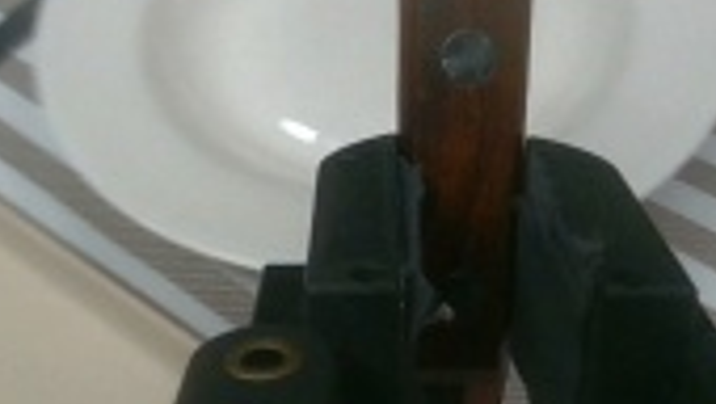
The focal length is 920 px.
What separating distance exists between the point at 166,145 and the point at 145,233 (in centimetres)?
3.1

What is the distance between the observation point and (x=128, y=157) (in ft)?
0.826

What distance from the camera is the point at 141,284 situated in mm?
264

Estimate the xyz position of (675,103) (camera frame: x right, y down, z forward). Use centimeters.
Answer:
(8.6, -2.7, 24.5)

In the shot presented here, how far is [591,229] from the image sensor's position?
0.259 ft

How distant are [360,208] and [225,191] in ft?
0.557

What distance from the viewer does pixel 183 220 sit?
234 mm

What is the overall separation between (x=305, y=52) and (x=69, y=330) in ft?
0.384

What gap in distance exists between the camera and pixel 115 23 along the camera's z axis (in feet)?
0.947

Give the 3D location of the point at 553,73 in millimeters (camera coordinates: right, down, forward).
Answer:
(61, -40, 284)

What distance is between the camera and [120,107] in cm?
26.6

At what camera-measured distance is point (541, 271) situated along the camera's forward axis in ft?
0.273

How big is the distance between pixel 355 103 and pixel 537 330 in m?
0.210

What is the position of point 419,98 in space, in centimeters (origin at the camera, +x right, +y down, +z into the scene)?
(0.6, -1.0, 8.6)

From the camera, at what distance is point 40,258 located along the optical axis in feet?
0.864

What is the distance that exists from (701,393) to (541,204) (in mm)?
23

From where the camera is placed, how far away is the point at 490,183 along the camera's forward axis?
8.7 cm

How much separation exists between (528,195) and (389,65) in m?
0.216
